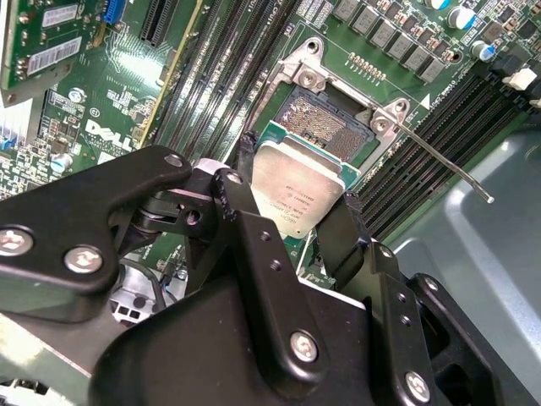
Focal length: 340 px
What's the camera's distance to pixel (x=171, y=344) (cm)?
I'd say 5.8 centimetres.

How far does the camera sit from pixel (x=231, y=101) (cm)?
Pixel (x=231, y=101) sits about 17.4 centimetres away.

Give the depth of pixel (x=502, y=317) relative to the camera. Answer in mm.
Estimated at 148 millimetres.

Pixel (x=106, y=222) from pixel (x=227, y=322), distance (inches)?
Straight line: 1.3 inches.

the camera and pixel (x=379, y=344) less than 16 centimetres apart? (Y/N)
Y

